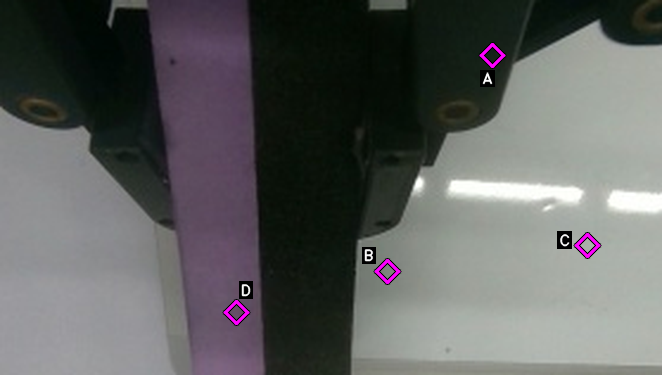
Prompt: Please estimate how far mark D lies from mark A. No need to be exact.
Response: 53 millimeters

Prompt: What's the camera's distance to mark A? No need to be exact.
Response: 61 millimeters

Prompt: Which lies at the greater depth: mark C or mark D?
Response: mark C

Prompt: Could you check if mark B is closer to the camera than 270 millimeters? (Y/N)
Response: Y

